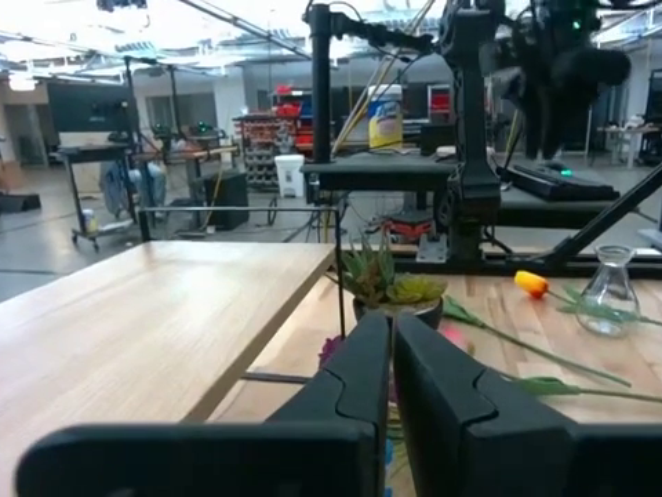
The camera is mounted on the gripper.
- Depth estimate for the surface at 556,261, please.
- 72.9 cm
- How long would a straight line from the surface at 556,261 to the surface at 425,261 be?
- 21.7 cm
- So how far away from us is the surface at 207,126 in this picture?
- 444.9 cm
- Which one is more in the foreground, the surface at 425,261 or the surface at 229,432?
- the surface at 229,432
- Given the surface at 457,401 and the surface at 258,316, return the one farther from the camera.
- the surface at 258,316
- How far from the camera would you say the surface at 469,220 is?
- 73.2 cm
